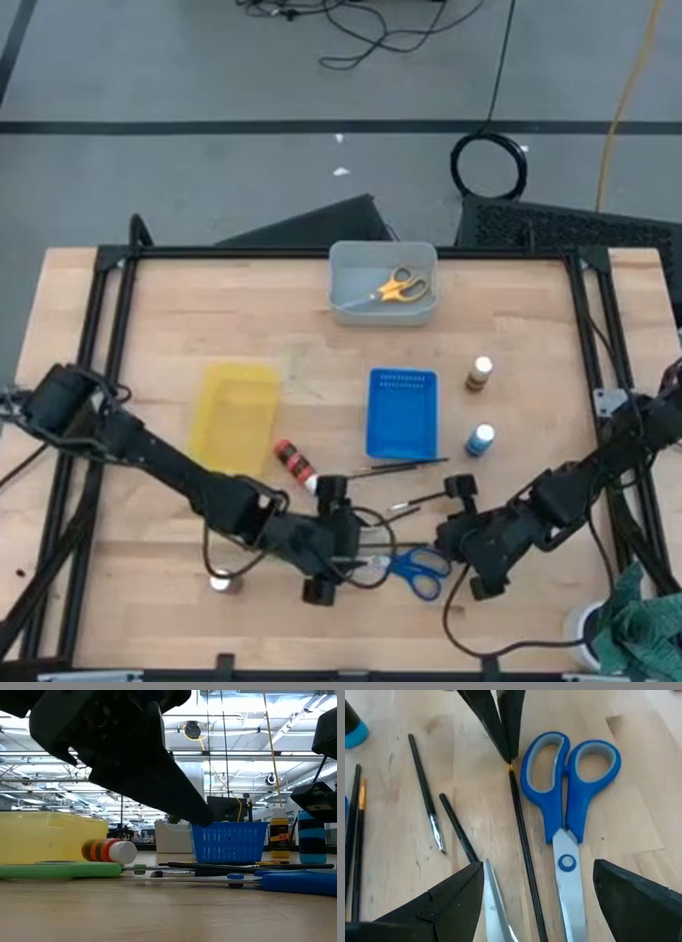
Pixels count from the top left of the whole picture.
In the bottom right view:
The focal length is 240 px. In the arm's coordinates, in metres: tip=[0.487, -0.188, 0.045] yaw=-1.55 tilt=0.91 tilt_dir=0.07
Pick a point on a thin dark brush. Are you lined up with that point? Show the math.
Thin dark brush: at (525, 845)
Going straight down, the gripper lands at: (536, 896)
Offset right in the picture ≈ -0.006 m
Offset up in the picture ≈ 0.034 m
Picture right, in the arm's axes = (cos(yaw), sin(yaw)) = (cos(-1.55), sin(-1.55)) = (0.021, -1.000)
Picture up, in the arm's axes = (-sin(yaw), cos(yaw)) = (1.000, 0.021)
Move = offset right × picture right + offset up × picture up = -0.006 × (0.021, -1.000) + 0.034 × (1.000, 0.021) = (0.034, 0.007) m
New position = tip + move = (0.487, -0.188) + (0.034, 0.007) = (0.521, -0.181) m
Distance to move = √(0.034² + 0.007²) = 0.035 m
Lined up (within 0.02 m)? 0.035 ≥ 0.02, so no
